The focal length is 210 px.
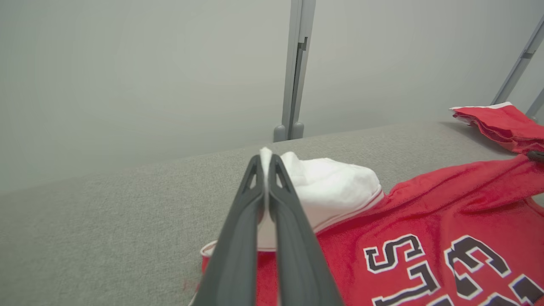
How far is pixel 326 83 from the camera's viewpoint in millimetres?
666

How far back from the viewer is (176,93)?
0.541 meters

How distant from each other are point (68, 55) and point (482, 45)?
132.0 centimetres

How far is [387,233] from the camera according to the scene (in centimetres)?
21.5

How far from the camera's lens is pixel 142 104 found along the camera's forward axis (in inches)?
20.87

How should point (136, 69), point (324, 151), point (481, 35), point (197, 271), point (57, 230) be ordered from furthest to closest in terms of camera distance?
point (481, 35)
point (136, 69)
point (324, 151)
point (57, 230)
point (197, 271)

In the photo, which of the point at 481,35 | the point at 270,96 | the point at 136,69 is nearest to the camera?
the point at 136,69

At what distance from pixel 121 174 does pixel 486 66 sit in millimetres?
1314

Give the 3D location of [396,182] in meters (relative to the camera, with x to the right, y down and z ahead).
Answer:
(0.173, 0.052, 0.286)

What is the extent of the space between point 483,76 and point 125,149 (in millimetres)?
1407

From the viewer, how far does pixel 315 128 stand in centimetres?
76.0

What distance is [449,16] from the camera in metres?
0.657

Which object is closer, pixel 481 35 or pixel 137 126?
pixel 137 126

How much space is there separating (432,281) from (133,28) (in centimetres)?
63.5

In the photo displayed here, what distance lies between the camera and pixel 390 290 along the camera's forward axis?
169 millimetres

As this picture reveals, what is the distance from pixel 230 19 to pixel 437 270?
567 millimetres

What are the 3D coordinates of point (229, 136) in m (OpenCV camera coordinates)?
(-0.135, -0.029, 0.659)

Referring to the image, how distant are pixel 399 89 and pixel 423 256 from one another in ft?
2.413

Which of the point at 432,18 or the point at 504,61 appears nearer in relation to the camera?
the point at 432,18

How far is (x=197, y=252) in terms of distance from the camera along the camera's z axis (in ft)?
0.667

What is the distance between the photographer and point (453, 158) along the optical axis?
0.342 m

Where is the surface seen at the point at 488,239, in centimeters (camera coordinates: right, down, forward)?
(22.9, 10.0, 20.8)

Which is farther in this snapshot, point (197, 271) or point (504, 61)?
point (504, 61)
